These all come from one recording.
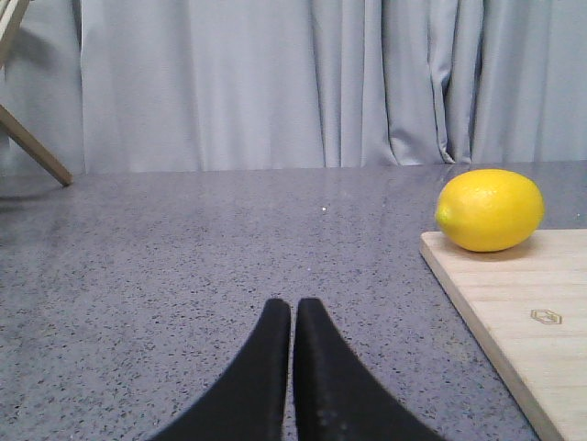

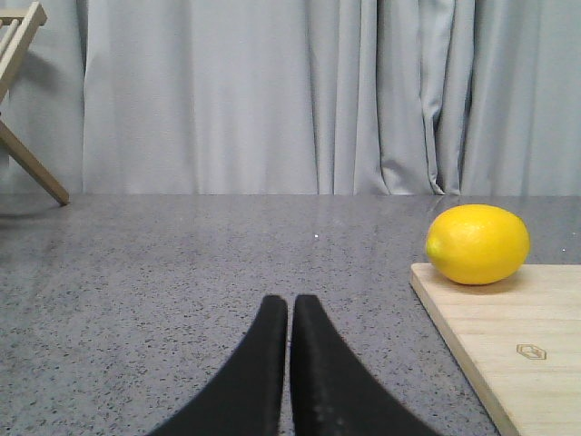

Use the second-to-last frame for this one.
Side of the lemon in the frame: right.
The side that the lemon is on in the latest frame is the right.
